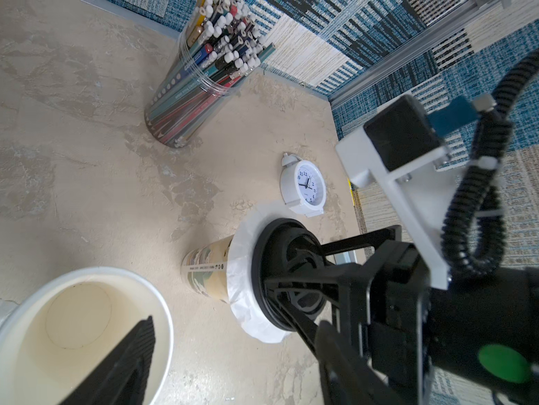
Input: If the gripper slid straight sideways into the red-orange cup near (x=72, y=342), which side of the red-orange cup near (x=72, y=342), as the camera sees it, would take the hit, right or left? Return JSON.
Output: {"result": "right"}
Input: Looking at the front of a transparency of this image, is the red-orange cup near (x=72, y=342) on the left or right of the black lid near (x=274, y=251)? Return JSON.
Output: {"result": "left"}
